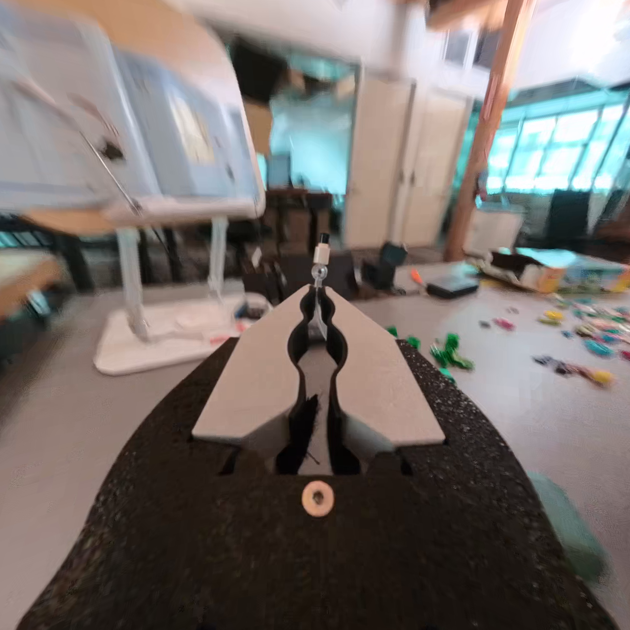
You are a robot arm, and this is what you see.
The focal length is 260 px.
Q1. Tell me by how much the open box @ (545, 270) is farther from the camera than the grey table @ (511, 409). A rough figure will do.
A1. 34 cm

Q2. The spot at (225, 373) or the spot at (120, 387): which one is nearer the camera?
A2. the spot at (225, 373)

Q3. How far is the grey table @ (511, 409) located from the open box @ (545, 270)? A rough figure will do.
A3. 51 cm

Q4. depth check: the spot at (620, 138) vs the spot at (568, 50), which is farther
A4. the spot at (620, 138)

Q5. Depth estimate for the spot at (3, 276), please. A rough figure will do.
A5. 30 cm

